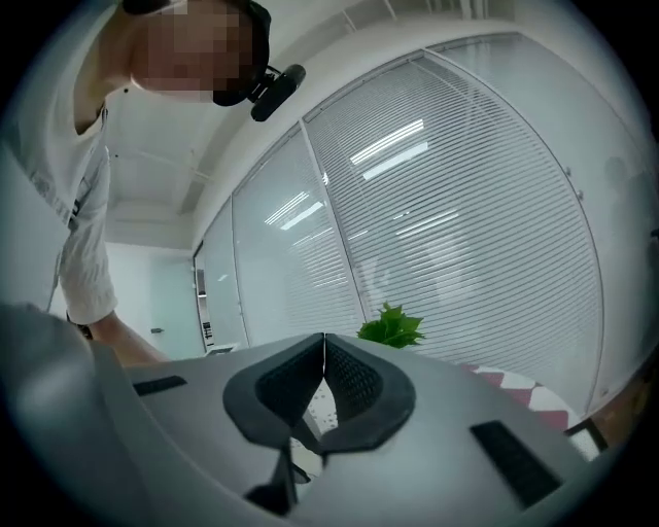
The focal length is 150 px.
Can you tell how far pixel (227,189) is from the camera in centimeters? Tell me briefly.
Answer:
In this image, the depth of pixel (227,189) is roughly 164.7 cm.
Can you tell how far pixel (267,239) is from the camera in centimeters? Tell me briefly.
Answer:
In this image, the depth of pixel (267,239) is roughly 108.8 cm.
Can you tell how far pixel (344,297) is from the camera in centimeters? Tell me briefly.
Answer:
In this image, the depth of pixel (344,297) is roughly 73.7 cm.
